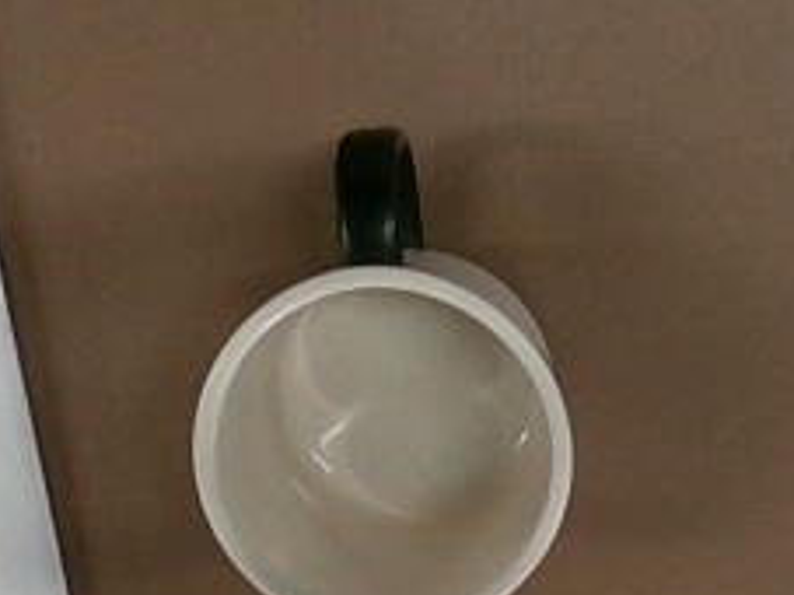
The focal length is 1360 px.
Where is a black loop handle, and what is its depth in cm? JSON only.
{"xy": [379, 215], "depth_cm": 34.2}
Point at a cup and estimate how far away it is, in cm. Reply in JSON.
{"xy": [379, 446], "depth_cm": 42.3}
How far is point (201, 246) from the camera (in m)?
0.411
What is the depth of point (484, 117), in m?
0.398
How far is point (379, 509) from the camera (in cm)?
42.7
